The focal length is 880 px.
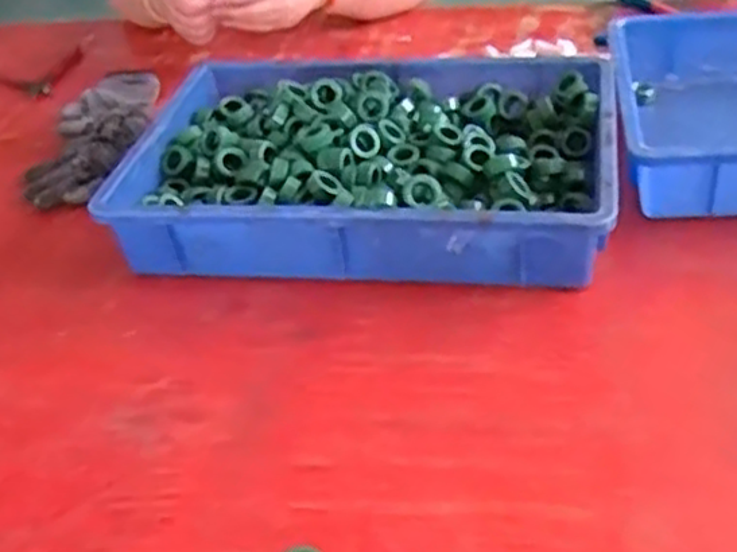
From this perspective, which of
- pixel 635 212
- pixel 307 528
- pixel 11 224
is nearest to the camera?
pixel 307 528

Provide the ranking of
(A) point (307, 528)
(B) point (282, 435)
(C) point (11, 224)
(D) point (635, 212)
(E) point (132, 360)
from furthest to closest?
1. (C) point (11, 224)
2. (D) point (635, 212)
3. (E) point (132, 360)
4. (B) point (282, 435)
5. (A) point (307, 528)

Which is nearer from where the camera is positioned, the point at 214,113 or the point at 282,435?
the point at 282,435

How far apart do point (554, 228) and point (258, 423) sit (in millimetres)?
262

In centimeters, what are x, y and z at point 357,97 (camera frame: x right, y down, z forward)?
(-1.0, -17.2, 85.5)

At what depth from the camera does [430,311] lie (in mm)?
704

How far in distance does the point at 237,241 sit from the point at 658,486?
1.244 feet

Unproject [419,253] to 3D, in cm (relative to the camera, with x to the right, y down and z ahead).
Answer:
(4.1, -1.8, 71.5)

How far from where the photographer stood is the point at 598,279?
2.356ft

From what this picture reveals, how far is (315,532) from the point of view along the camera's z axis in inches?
21.65

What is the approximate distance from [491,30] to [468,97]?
0.972ft

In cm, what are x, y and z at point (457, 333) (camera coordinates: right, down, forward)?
(6.8, 4.4, 67.8)

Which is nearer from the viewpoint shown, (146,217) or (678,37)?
(146,217)

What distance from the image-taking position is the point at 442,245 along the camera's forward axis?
0.704m

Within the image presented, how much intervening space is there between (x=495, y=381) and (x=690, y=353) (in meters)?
0.143

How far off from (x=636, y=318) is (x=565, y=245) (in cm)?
7.8

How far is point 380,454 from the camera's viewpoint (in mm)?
584

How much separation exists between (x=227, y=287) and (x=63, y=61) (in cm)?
61.5

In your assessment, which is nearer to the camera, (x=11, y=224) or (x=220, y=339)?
(x=220, y=339)

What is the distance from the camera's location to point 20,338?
740 mm

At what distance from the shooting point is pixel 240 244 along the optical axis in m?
0.734

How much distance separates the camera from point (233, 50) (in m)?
1.153

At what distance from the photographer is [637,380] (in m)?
0.612
